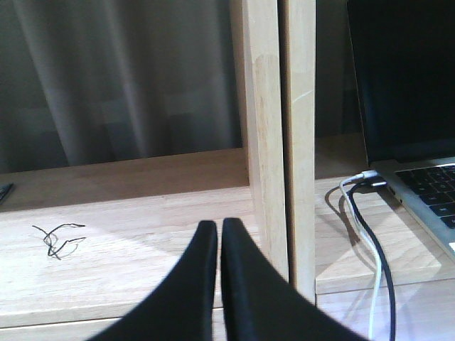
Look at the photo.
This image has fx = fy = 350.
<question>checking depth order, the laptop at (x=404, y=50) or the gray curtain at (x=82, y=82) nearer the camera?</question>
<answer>the laptop</answer>
